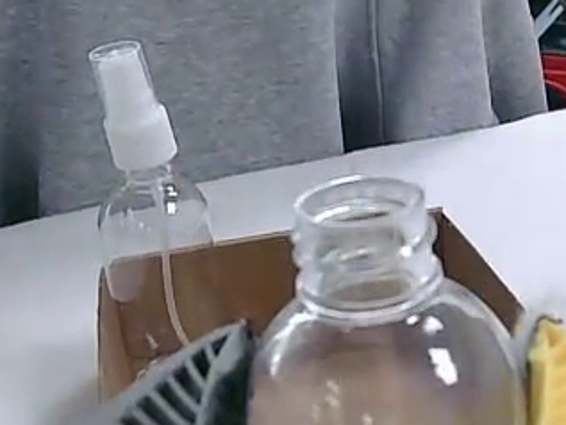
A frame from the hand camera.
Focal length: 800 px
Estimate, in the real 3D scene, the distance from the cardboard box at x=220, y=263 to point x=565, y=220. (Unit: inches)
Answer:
About 8.8 inches.
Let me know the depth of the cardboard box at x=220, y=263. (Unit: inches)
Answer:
About 14.5 inches.
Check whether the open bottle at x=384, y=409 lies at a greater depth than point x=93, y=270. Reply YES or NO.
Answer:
NO.
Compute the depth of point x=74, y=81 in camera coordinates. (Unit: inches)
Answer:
About 19.2 inches.
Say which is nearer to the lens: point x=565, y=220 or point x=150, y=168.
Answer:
Point x=150, y=168.
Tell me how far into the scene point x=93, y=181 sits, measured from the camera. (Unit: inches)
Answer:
About 20.8 inches.
